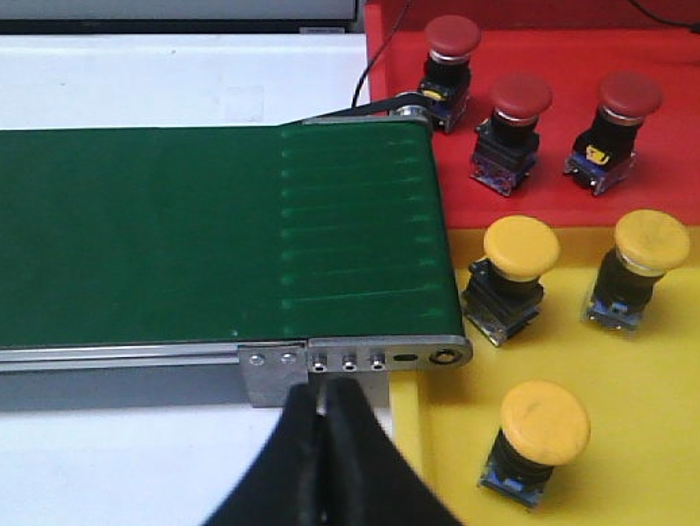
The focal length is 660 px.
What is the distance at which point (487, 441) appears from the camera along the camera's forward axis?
0.362m

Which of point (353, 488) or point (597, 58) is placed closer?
point (353, 488)

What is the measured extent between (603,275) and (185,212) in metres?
0.236

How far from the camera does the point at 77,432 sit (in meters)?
0.363

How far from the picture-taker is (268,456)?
3.45 inches

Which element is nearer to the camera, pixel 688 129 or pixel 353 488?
pixel 353 488

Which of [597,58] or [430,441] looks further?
[597,58]

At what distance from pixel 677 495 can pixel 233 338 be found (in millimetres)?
237

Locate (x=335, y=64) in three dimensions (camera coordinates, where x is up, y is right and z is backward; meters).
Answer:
(0.165, -0.012, -0.549)

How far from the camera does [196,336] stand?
0.318 meters

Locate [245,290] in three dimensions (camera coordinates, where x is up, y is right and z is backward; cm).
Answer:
(-1.4, -5.3, -33.4)

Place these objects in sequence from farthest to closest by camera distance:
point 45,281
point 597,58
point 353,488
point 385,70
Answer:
1. point 597,58
2. point 385,70
3. point 45,281
4. point 353,488

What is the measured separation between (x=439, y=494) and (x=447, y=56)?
0.898 feet

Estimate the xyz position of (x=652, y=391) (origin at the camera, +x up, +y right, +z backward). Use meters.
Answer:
(-0.071, 0.167, -0.381)

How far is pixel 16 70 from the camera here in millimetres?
538

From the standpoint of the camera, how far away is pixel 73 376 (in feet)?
1.247

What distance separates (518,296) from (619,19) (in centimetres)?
32.7

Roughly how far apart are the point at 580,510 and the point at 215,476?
0.186m

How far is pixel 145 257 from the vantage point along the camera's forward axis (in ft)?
1.127

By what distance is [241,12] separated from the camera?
22.22 inches

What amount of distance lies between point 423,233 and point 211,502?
0.585 ft

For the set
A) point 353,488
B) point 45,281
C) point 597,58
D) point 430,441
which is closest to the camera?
point 353,488

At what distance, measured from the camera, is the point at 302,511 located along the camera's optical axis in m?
0.076
